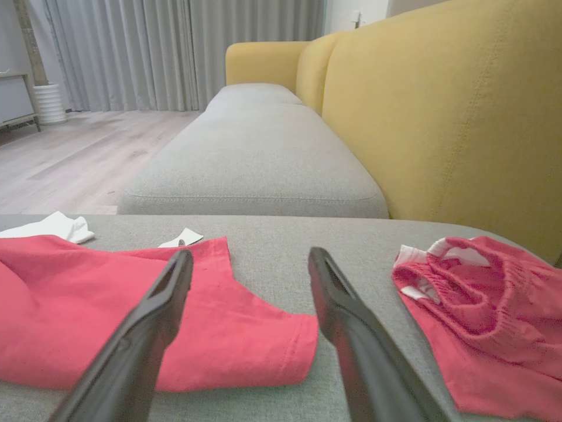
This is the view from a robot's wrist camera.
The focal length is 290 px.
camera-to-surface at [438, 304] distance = 0.8 ft
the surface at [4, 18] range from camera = 7.8 ft
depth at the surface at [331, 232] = 1.2 ft
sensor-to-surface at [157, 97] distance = 11.1 ft
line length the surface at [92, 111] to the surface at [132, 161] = 7.8 ft
